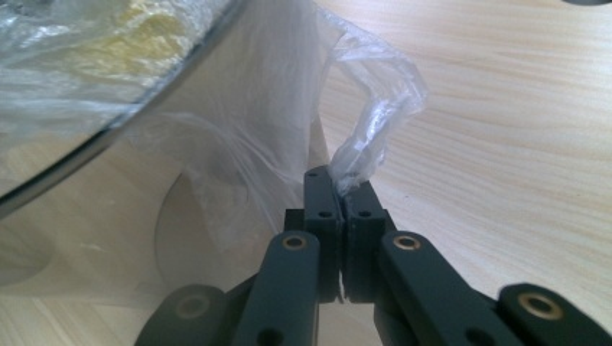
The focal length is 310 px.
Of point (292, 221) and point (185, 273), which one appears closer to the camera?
point (292, 221)

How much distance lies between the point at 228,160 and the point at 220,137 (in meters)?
0.016

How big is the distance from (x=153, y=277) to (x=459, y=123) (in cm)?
23.6

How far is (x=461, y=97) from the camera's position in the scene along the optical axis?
23.1 cm

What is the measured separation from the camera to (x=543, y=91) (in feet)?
0.709

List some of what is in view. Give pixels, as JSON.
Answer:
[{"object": "clear bag", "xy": [374, 121]}]

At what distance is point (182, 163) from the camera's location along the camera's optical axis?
0.219 metres

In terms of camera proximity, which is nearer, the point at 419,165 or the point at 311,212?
the point at 311,212

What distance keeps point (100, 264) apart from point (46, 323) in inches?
2.18

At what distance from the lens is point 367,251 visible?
8.1cm

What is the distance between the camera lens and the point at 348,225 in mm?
82

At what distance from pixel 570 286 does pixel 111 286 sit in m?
0.275

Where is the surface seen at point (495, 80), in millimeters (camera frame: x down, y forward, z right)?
(-69, 231, 141)

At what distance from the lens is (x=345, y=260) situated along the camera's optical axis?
84 millimetres

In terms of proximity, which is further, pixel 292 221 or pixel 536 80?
pixel 536 80

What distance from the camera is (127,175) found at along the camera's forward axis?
0.247m

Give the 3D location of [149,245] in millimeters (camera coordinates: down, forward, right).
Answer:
(52, 220, -110)

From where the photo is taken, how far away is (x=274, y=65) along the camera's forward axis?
0.201 m
